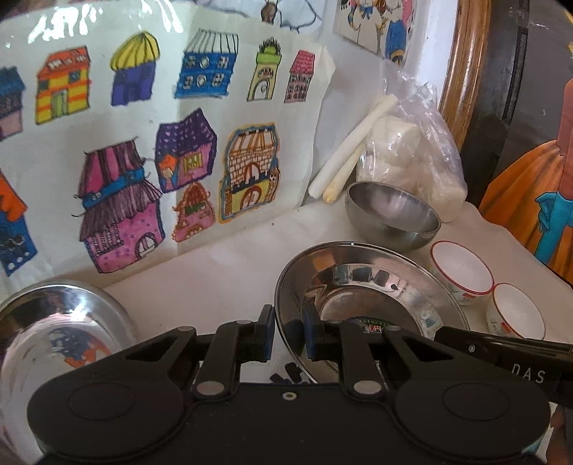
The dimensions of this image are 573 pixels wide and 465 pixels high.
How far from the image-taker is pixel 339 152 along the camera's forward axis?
377 mm

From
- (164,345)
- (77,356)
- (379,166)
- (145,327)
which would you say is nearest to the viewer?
(164,345)

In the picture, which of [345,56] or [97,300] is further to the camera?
[345,56]

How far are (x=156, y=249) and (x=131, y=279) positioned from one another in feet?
0.127

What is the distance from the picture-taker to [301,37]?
0.217m

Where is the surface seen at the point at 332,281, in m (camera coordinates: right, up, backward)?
(0.036, -0.029, -0.217)

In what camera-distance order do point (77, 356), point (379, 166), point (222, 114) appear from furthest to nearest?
point (379, 166) → point (222, 114) → point (77, 356)

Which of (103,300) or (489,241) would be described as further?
(489,241)

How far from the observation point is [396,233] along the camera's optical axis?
0.898ft

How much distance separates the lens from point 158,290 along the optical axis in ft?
0.695

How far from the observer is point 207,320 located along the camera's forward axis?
0.656 feet

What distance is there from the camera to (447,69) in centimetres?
40.5

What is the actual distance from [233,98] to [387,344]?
22.7cm

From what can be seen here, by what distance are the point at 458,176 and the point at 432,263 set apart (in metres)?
0.204

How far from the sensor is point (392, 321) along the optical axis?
20.3 cm

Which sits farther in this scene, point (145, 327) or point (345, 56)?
point (345, 56)

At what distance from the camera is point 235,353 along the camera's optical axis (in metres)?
0.078

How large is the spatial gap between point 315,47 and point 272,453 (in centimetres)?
32.7

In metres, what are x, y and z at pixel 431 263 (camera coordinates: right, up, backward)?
(0.150, -0.018, -0.255)

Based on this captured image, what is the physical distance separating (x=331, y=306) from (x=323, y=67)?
262 mm

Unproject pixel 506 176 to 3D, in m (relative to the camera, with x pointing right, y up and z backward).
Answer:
(0.632, 0.204, -0.565)

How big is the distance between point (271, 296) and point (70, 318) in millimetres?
172

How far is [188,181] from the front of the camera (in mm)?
224
